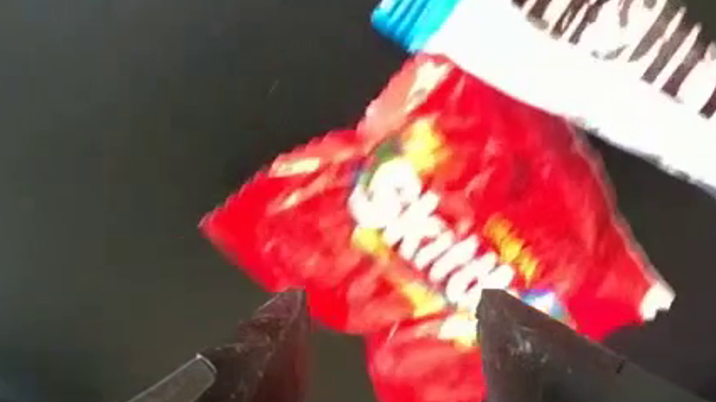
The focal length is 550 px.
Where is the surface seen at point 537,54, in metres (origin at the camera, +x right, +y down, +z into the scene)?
(0.030, -0.025, 0.094)

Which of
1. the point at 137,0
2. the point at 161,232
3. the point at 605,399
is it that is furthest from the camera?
the point at 161,232

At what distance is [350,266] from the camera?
0.386 ft

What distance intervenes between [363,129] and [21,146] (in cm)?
7.8

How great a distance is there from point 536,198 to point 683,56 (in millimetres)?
35

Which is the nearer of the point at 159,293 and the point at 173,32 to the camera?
the point at 173,32

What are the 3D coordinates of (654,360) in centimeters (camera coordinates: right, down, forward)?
(7.5, 4.0, 13.6)

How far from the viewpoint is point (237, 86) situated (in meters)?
0.111

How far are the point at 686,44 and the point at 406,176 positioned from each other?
0.052 metres

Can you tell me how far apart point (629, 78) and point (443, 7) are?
33mm

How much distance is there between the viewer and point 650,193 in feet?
0.380

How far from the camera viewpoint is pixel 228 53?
0.108m

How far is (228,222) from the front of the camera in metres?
0.115

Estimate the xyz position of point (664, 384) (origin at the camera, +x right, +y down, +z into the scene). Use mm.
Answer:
(38, 23, 67)

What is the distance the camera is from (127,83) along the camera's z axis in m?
0.113

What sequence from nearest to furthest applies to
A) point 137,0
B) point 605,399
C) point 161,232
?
point 605,399
point 137,0
point 161,232

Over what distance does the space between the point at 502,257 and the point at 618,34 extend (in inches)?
1.87

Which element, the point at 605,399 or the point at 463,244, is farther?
the point at 463,244

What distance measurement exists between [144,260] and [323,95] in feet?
0.206

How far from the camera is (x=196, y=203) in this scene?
124 millimetres

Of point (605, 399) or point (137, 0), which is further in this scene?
point (137, 0)

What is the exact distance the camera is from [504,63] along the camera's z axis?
0.312 feet

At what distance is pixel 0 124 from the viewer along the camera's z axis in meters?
0.119
